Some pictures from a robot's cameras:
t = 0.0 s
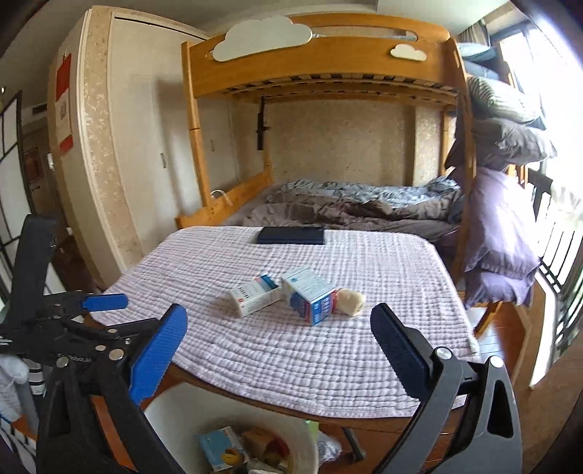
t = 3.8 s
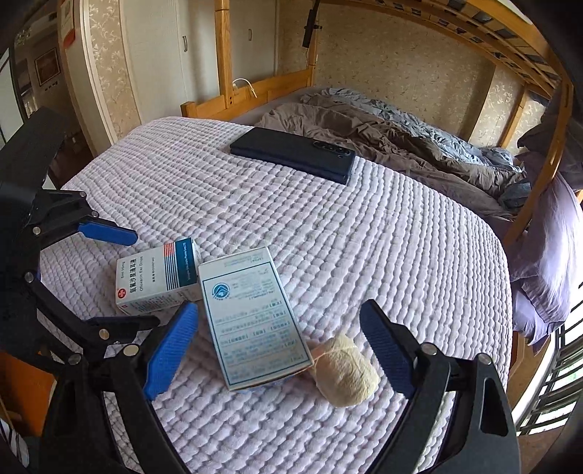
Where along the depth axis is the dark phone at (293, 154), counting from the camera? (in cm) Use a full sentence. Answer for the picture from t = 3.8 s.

The image puts the dark phone at (293, 154) at a depth of 26.3 centimeters.

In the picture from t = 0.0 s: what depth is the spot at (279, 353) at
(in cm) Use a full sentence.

The z-distance from the camera to the spot at (279, 353) is 27.1 centimeters.

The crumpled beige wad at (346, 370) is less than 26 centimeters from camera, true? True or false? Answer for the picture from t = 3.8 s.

true

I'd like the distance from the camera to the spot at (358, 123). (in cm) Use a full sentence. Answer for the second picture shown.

In camera coordinates, the spot at (358, 123) has a depth of 106.1 centimeters.

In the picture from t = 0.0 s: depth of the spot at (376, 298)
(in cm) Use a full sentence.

Seen from the camera, the spot at (376, 298) lies at a depth of 33.6 centimeters.

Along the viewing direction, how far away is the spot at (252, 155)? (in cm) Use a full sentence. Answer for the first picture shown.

As far as I can tell, the spot at (252, 155) is 266.4 centimeters from the camera.

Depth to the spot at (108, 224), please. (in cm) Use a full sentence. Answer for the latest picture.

The distance from the camera to the spot at (108, 224) comes out to 15.1 centimeters.

